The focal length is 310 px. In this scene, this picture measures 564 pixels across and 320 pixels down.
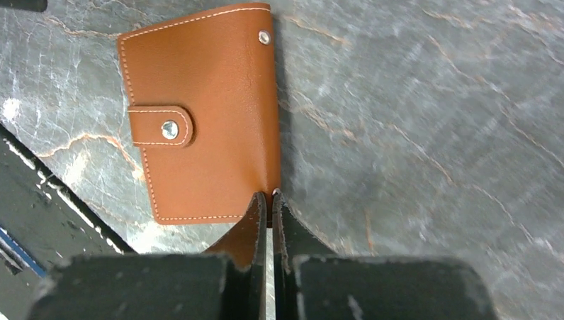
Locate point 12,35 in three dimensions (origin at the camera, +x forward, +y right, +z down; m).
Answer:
(0.187, -0.169, -0.078)

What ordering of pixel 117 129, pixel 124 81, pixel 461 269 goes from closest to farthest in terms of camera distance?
pixel 461 269
pixel 124 81
pixel 117 129

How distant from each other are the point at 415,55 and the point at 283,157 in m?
0.08

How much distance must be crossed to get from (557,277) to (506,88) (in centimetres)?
9.1

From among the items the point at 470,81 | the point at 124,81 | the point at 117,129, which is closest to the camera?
the point at 470,81

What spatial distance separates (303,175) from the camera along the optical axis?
16.1 centimetres

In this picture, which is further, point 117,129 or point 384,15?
point 117,129

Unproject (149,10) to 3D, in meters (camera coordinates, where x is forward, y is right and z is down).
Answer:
(0.166, -0.073, -0.081)

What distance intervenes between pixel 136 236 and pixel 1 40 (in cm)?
15.1

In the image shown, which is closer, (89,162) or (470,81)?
(470,81)

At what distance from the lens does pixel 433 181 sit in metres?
0.15

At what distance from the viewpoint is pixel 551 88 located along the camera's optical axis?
0.436ft

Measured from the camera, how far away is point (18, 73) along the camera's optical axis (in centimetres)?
19.0

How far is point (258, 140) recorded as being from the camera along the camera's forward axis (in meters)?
0.15

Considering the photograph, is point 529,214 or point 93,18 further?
point 93,18

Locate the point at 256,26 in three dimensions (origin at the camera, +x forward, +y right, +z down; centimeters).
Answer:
(14.1, -1.2, -6.1)

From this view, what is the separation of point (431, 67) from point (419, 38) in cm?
1.4

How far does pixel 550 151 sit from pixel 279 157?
0.397 feet

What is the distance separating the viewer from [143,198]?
0.18 meters

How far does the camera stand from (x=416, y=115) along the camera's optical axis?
5.73 inches

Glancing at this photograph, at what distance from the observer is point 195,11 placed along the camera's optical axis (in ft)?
0.53

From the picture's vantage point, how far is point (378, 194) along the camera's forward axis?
155mm
